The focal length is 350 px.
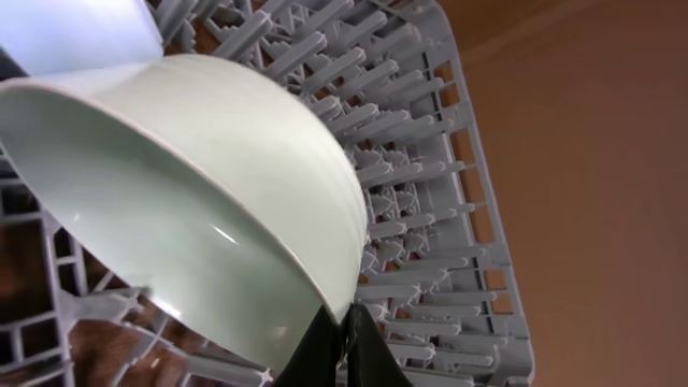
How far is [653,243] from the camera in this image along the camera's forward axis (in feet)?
1.601

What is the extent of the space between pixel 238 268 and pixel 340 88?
0.283 metres

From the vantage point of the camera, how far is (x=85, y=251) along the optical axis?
0.648 feet

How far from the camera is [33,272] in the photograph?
0.613ft

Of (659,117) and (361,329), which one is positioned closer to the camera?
(361,329)

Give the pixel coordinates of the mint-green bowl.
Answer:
(204, 204)

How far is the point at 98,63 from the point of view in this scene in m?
0.145

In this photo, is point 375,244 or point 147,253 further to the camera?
point 375,244

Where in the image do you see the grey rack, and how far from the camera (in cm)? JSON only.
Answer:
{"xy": [431, 184], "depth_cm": 48.9}

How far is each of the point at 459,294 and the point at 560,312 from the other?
0.229 m

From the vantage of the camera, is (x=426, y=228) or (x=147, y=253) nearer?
(x=147, y=253)

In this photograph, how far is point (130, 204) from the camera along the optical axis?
136mm

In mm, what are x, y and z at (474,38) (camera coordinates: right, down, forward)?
(241, -277, 623)

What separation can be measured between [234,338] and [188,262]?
0.037 metres

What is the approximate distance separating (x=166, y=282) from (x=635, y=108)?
0.631 m

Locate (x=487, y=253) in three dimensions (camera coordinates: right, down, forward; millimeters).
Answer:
(195, 81, 461)

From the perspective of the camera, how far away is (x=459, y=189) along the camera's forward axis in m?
0.476

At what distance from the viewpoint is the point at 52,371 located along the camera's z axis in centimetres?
17.5

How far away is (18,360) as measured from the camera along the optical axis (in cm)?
16.9
